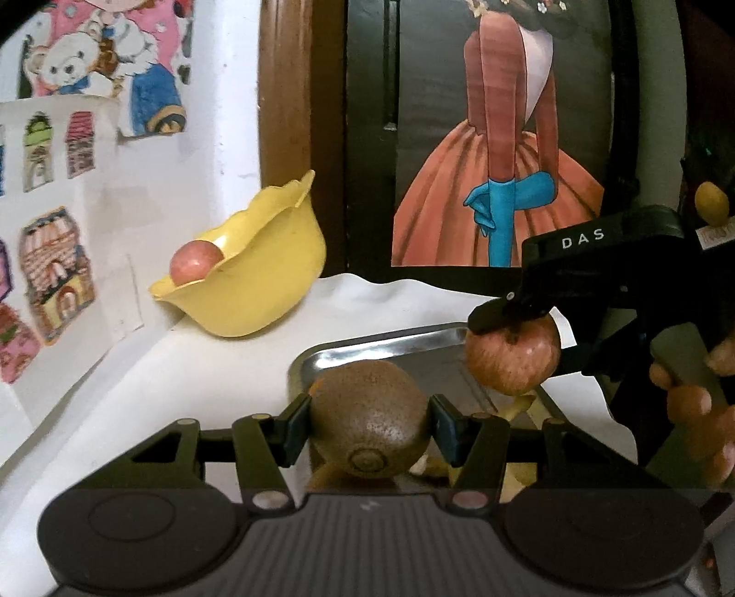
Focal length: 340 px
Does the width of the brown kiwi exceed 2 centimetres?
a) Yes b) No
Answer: a
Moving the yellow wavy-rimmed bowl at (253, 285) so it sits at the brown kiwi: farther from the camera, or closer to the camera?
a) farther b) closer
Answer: b
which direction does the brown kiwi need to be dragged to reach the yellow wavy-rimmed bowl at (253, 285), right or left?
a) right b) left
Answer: b
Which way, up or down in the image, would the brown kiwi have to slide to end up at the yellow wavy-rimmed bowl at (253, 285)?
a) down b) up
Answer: b
